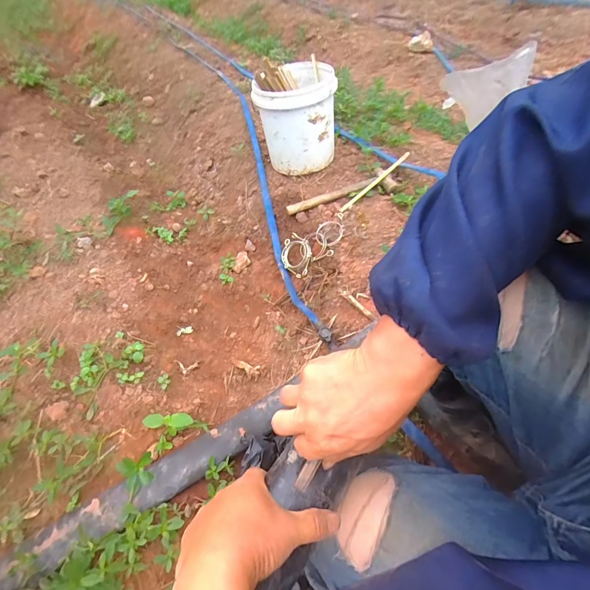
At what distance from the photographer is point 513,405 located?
0.321 m

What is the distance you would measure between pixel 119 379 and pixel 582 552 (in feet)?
2.535

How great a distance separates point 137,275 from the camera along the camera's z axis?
36.67 inches

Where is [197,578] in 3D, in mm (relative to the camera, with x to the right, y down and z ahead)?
(-64, 187, 217)

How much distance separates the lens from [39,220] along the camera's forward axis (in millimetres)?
1049

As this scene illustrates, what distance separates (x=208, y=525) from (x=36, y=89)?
8.080 feet

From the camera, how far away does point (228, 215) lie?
1175mm

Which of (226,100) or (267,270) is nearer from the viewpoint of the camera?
(267,270)

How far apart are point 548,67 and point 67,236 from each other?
235.4cm

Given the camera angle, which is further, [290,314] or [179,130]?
[179,130]

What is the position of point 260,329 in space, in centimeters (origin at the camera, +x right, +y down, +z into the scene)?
(-9.1, 9.2, 88.1)

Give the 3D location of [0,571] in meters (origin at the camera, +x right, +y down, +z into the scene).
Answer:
(-0.456, 0.428, 0.511)

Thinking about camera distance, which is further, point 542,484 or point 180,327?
point 180,327

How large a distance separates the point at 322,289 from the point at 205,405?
0.401 meters

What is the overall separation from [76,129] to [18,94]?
577 millimetres

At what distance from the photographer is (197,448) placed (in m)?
0.617

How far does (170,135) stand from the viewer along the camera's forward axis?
1589 mm

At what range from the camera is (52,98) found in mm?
1816

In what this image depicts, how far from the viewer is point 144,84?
1.987 metres

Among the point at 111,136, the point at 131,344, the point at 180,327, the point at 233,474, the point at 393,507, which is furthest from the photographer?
the point at 111,136

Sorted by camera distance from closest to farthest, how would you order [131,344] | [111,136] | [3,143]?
[131,344] < [3,143] < [111,136]

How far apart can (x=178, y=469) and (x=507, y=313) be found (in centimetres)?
58.6

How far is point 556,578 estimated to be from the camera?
22.1 centimetres
